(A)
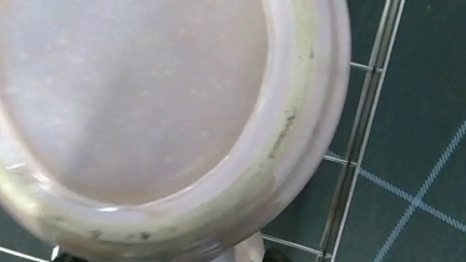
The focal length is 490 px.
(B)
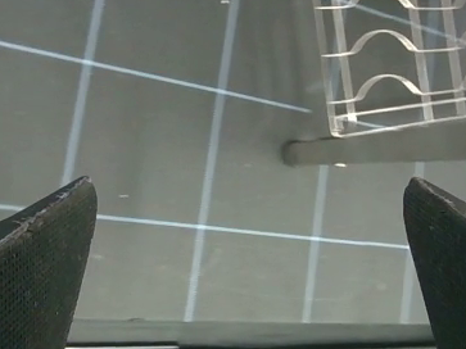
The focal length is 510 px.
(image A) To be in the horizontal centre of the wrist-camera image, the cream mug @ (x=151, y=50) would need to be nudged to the right.
